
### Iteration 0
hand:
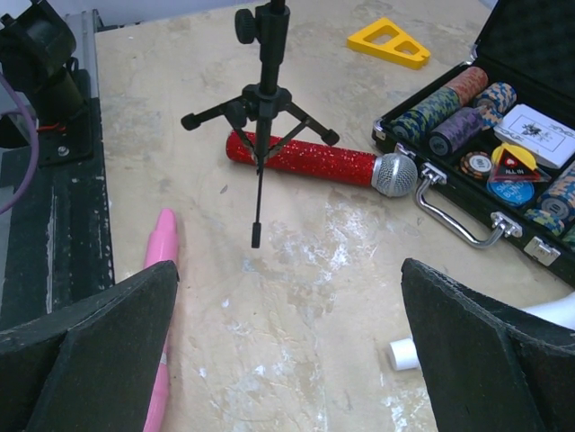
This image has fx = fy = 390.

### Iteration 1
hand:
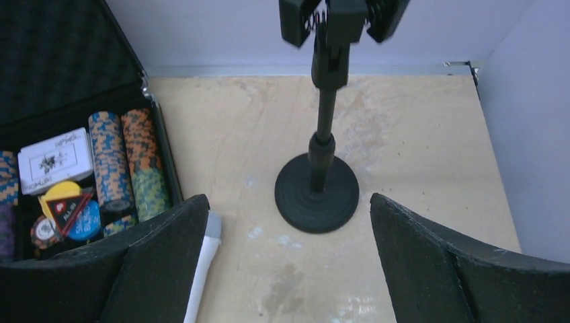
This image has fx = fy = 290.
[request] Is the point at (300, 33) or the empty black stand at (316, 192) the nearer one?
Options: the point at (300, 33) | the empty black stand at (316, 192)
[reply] the point at (300, 33)
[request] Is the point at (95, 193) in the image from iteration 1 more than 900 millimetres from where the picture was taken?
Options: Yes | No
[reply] No
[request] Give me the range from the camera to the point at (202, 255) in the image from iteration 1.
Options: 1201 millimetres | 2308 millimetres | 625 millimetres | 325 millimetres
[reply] 325 millimetres
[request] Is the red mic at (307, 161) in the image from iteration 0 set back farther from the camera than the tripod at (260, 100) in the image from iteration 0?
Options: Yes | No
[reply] Yes
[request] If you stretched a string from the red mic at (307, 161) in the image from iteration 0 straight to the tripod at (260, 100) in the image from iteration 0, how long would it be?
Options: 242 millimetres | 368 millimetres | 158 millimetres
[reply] 158 millimetres
